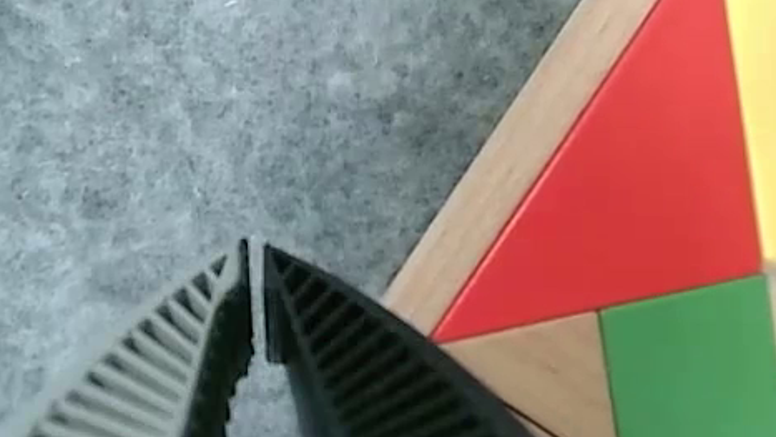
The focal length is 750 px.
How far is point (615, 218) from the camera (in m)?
0.148
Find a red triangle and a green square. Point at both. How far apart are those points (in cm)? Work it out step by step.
Red triangle: at (637, 210), depth ≈ 14.8 cm
Green square: at (693, 368), depth ≈ 15.1 cm
Offset in the image plane ≈ 3.4 cm
Depth offset = 15.1 - 14.8 = 0.3 cm
Distance = √(offset in the image plane² + depth offset²) = √(3.4² + 0.3²) = 3.4 cm
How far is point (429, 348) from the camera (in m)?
0.103
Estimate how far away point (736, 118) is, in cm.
14.8
